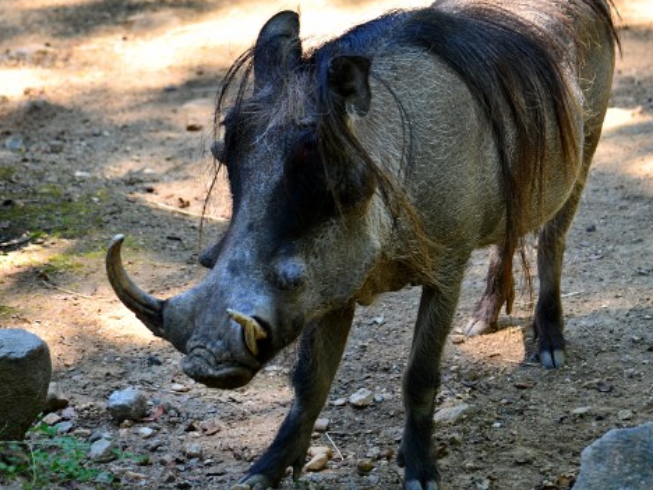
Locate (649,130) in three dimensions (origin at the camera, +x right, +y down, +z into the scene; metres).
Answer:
(2.00, -0.71, 14.54)

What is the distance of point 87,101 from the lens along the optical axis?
1580 centimetres

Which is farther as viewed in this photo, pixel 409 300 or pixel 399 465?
pixel 409 300

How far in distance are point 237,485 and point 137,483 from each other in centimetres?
36

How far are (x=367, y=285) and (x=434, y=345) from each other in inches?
25.5

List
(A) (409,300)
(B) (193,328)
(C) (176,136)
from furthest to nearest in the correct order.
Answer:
(C) (176,136), (A) (409,300), (B) (193,328)

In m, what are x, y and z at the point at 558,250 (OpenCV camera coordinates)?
(1.07, 0.03, 10.82)

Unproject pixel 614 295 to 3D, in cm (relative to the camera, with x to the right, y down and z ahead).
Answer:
(139, 24, 1128)

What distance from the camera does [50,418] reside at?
8.87 m

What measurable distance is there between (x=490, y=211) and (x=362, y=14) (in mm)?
8569

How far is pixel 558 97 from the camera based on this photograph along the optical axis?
29.9 ft

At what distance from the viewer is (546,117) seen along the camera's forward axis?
899 centimetres

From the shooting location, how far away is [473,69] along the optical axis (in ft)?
27.5

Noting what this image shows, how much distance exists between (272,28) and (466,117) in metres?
0.92

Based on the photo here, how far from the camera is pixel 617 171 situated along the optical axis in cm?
1369

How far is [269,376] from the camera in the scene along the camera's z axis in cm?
1012

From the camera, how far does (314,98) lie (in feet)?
23.2

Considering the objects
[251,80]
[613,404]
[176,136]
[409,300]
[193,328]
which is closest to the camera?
[193,328]

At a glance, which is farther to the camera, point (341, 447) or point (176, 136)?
point (176, 136)

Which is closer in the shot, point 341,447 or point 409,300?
point 341,447

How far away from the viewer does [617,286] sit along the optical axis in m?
11.4

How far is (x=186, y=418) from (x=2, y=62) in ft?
25.7

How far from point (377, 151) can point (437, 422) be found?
6.97 ft
